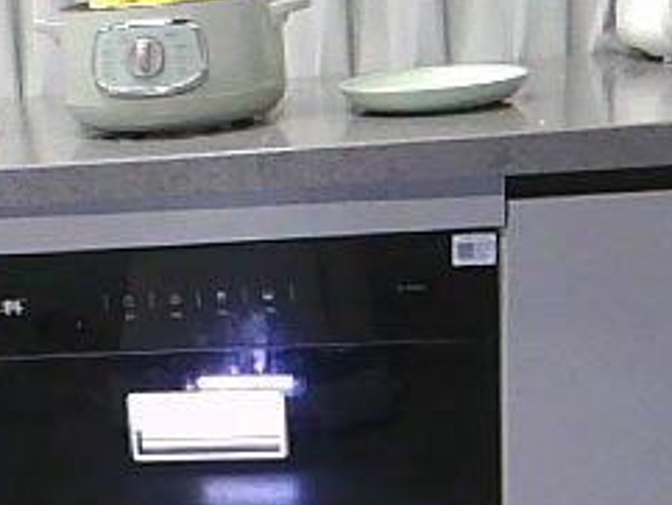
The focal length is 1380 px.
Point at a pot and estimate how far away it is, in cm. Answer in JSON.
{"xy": [188, 62], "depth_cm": 138.6}
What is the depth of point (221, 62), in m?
1.40
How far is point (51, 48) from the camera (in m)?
1.93
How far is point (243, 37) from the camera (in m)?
1.41
